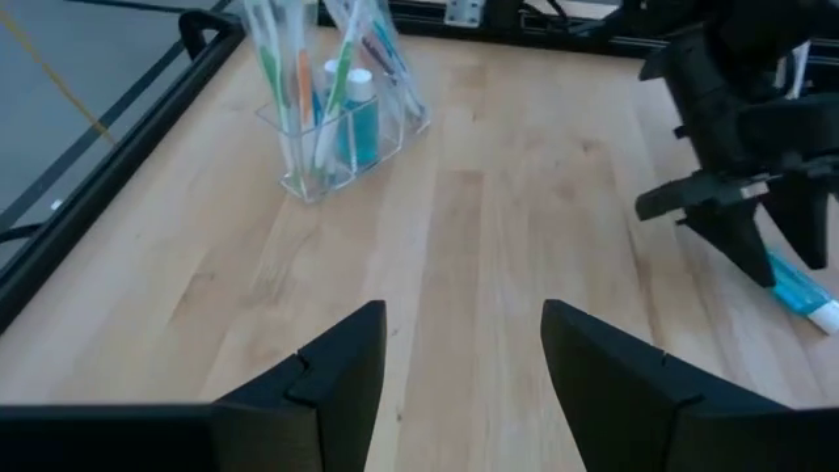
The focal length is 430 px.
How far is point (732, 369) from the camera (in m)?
0.317
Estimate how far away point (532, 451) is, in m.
0.275
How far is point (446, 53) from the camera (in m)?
0.595
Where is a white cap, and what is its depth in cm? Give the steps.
Position in the image: (359, 79)
Opposite edges: (361, 68), (361, 101)
Apparent size = 101 - 68 = 33 px
Real size ≈ 2.8 cm
Depth = focal length · real size / apparent size = 430 · 2.8 / 33 = 36.5 cm
